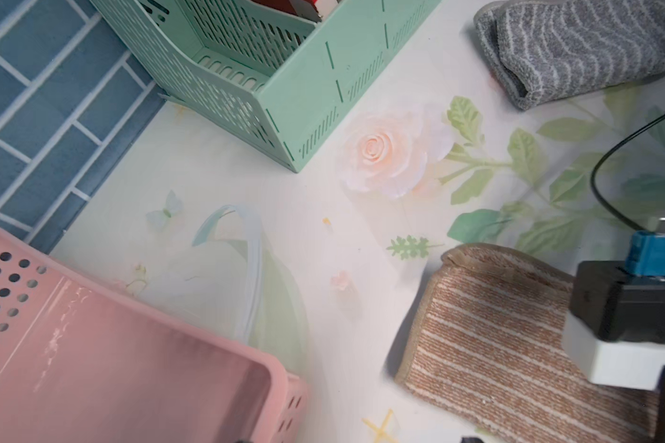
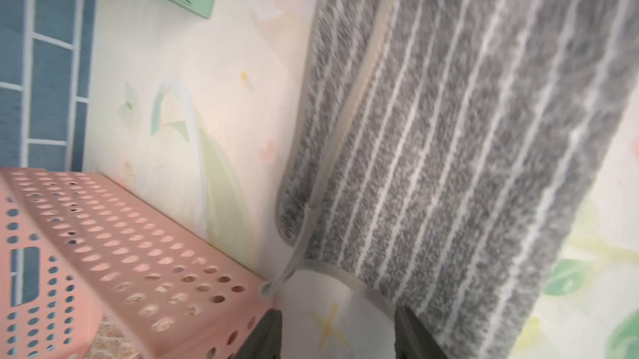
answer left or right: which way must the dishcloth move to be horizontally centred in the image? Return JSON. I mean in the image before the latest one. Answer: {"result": "left"}
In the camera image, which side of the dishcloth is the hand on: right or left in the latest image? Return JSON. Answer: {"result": "left"}
